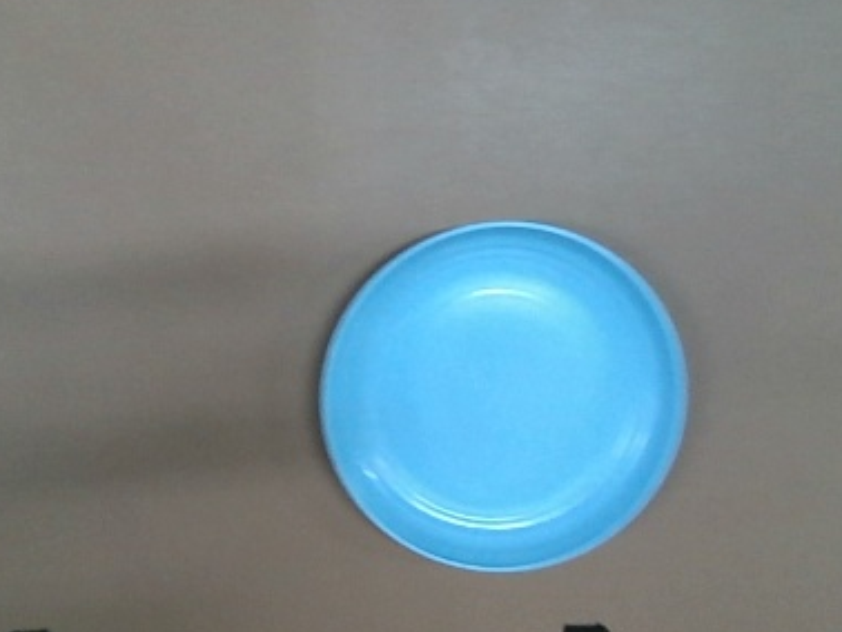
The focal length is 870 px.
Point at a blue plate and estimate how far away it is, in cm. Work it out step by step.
Pixel: (504, 388)
Endpoints: (321, 397), (684, 397)
Size in pixels = 684 - 321 = 363 px
Actual size: about 19.9 cm
Depth = focal length * actual size / size in pixels = 870 * 19.9 / 363 = 47.7 cm
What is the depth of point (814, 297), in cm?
48.4
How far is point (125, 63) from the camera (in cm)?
46.5
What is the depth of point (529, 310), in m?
0.481
